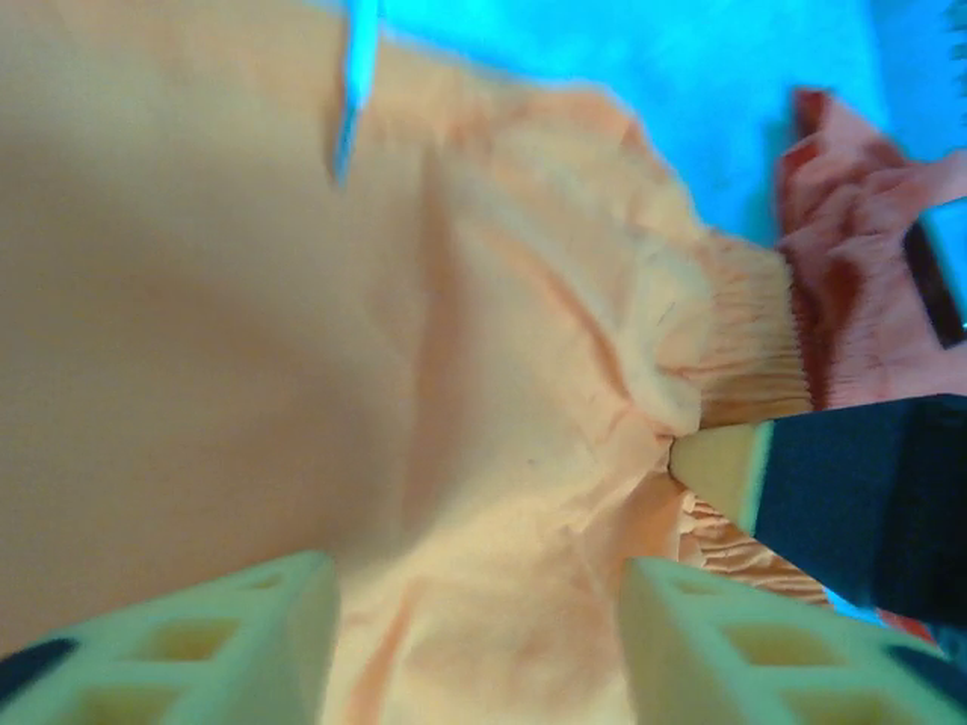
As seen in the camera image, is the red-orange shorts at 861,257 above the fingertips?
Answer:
yes
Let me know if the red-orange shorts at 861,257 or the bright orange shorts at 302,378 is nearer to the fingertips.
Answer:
the bright orange shorts
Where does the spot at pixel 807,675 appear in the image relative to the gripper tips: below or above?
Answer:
below
